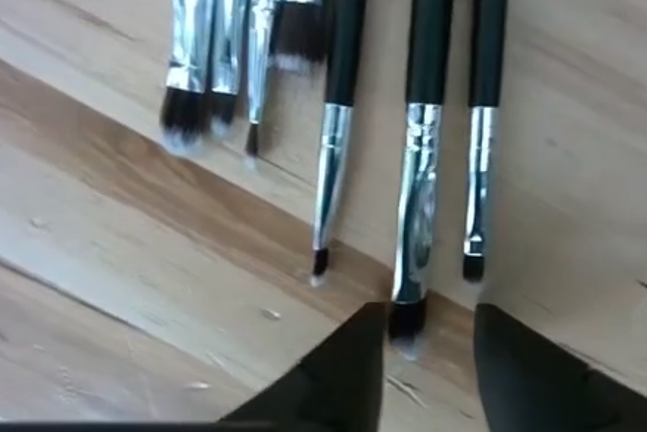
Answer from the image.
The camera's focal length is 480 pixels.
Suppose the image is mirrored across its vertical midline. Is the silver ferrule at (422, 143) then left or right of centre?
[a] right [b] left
[b] left
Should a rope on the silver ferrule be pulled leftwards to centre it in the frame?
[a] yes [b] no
[a] yes
